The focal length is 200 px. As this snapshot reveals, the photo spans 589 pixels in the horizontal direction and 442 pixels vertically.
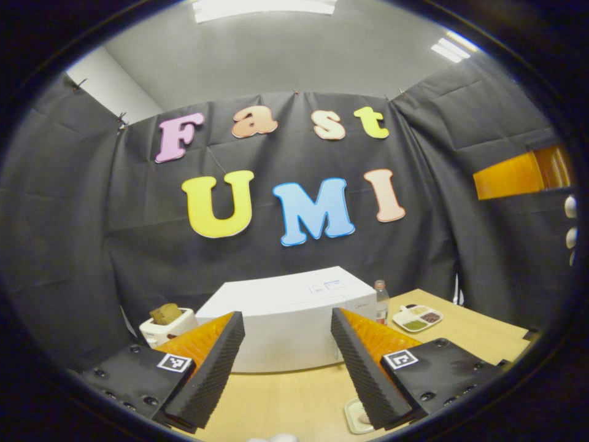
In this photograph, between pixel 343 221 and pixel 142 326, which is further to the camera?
pixel 343 221

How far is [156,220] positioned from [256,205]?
0.517 m

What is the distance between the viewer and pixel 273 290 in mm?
556

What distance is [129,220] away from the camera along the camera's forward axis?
74.9 centimetres

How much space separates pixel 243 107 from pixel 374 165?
3.044 feet

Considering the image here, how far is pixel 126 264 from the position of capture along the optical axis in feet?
2.294

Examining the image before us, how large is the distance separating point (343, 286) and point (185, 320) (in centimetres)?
56.5

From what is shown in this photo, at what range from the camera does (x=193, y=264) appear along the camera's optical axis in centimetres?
80.6

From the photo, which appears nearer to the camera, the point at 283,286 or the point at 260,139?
the point at 283,286

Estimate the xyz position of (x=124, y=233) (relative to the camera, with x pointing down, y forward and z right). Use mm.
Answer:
(70, 726, -867)

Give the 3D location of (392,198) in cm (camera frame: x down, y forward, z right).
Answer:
(-14.4, 100.6, 55.8)

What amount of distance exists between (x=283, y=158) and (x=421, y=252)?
98.6 centimetres

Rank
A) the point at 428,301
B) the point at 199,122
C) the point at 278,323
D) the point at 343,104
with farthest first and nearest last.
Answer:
the point at 343,104 → the point at 199,122 → the point at 428,301 → the point at 278,323

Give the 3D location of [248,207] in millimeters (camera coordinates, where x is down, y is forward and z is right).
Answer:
(-72, 910, -219)

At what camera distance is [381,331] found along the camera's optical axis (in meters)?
0.098

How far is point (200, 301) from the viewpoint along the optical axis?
78.6cm

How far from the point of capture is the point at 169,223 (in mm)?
812

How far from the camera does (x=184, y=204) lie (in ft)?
2.792

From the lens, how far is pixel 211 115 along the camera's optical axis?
1013 millimetres

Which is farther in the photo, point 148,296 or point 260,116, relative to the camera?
point 260,116

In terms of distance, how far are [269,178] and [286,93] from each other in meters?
0.804

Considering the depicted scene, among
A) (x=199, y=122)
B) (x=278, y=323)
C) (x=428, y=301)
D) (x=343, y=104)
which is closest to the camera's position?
(x=278, y=323)

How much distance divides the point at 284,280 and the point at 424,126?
1384mm
